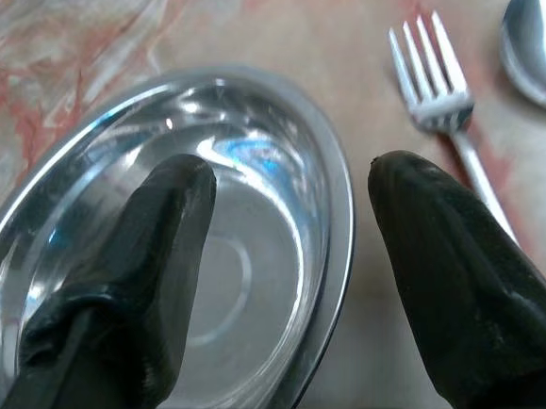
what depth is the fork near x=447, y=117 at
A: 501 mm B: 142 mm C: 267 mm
B
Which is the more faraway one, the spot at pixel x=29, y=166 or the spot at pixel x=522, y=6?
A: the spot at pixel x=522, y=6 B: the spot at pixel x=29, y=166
B
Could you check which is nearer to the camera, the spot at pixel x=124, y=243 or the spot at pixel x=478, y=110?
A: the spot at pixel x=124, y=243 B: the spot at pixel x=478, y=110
A
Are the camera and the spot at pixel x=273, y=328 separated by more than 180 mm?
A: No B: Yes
A
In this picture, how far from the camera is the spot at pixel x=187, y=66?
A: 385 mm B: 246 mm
B
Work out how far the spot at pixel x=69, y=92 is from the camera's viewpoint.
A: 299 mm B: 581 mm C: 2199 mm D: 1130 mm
A
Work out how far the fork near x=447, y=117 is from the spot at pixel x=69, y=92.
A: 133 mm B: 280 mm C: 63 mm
B
